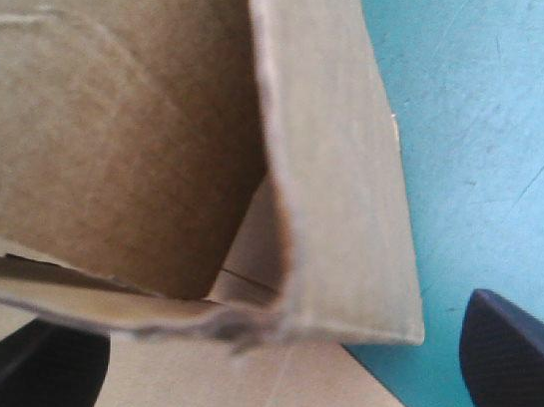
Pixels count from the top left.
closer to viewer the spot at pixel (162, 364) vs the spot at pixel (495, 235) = spot at pixel (495, 235)
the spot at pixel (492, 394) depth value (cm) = 10.7
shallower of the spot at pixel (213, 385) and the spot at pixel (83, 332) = spot at pixel (83, 332)
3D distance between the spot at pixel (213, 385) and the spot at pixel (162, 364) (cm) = 3.0
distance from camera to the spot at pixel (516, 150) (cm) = 21.6
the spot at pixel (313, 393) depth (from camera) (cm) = 22.5
